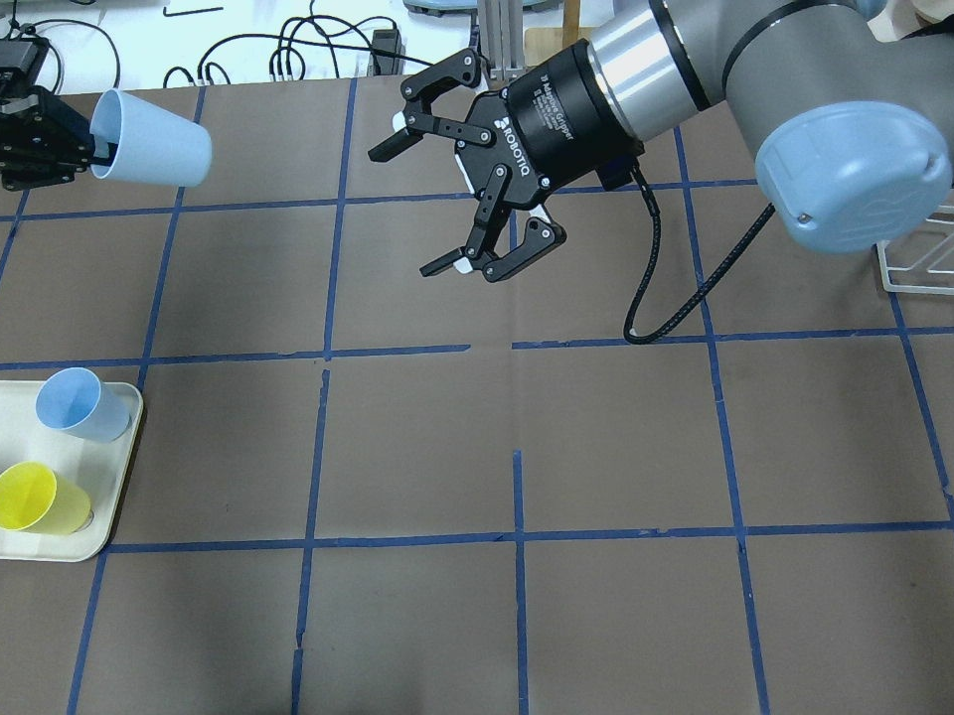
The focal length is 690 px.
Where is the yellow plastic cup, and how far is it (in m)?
(25, 496), 0.796 m
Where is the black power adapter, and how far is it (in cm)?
(387, 56), 118.5 cm
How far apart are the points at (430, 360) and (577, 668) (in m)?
0.394
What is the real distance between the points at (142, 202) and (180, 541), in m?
0.511
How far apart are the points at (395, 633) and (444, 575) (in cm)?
7.9
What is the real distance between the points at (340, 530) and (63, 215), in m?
0.643
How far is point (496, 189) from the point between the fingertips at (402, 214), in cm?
8.5
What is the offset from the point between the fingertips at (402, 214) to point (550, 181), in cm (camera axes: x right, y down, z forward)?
10.4, -0.9, -6.0
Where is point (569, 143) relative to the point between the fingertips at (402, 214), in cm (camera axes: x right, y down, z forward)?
11.4, -2.6, -8.4
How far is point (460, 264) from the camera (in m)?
0.490
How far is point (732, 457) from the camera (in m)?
0.809
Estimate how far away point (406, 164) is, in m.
1.016
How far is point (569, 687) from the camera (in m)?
0.716
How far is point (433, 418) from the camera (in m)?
0.850
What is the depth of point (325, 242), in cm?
96.2
